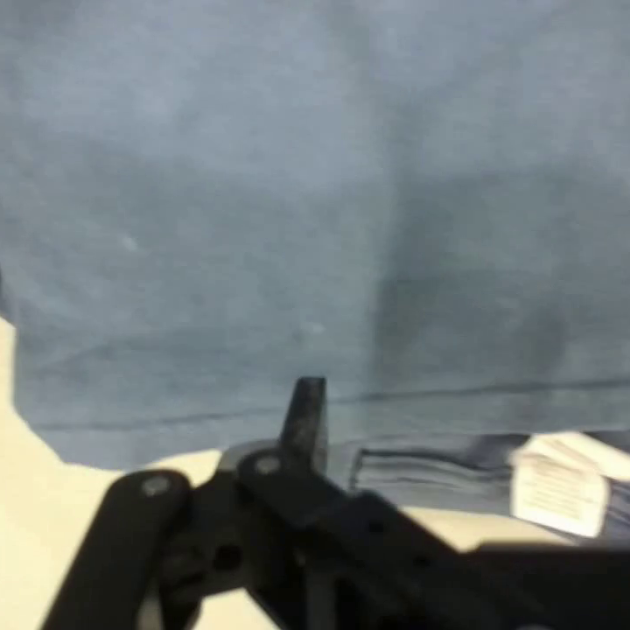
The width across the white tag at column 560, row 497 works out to 3.2 cm.
